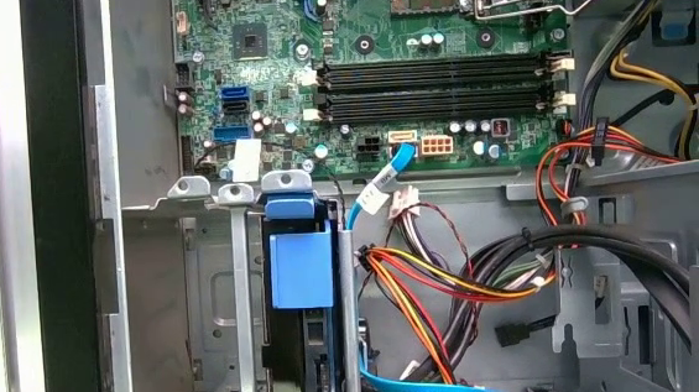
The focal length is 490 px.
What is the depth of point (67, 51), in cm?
15.5
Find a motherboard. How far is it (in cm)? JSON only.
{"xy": [340, 48], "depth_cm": 30.6}
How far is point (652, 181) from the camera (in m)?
0.23
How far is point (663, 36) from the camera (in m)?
0.31
